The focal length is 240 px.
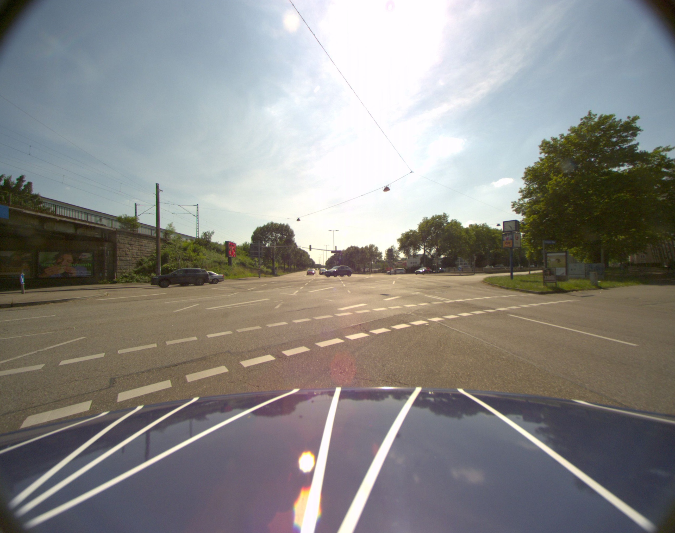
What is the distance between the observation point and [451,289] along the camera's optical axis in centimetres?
1602

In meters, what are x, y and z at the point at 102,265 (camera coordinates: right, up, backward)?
(-25.67, 0.43, -25.79)

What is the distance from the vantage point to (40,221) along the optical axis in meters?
20.5

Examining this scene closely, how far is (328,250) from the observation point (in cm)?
4961

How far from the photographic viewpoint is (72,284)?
24337mm

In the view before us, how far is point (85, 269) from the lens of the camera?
24.8 m

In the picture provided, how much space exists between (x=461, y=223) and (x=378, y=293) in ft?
246

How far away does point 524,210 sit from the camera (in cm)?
3057

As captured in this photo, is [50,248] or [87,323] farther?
[50,248]

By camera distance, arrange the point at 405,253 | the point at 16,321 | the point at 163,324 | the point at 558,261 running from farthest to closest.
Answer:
the point at 405,253 → the point at 558,261 → the point at 16,321 → the point at 163,324

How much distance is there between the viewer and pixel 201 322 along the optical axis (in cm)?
727

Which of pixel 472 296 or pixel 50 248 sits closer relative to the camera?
pixel 472 296

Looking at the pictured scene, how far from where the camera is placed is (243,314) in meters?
8.25

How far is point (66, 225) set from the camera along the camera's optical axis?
74.1 feet

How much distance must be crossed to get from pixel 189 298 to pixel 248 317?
7285 mm

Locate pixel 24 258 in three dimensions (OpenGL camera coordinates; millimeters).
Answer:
(-29533, 982, -22281)

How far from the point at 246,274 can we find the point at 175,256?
11124 millimetres

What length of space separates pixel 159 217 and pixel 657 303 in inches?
1542

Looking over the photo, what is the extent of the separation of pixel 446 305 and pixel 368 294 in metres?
4.53

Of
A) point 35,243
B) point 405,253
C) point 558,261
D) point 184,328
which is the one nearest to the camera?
point 184,328

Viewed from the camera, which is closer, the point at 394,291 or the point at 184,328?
the point at 184,328

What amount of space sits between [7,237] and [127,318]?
94.4 feet

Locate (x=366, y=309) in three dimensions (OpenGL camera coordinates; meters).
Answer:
(1.03, -1.50, -8.85)
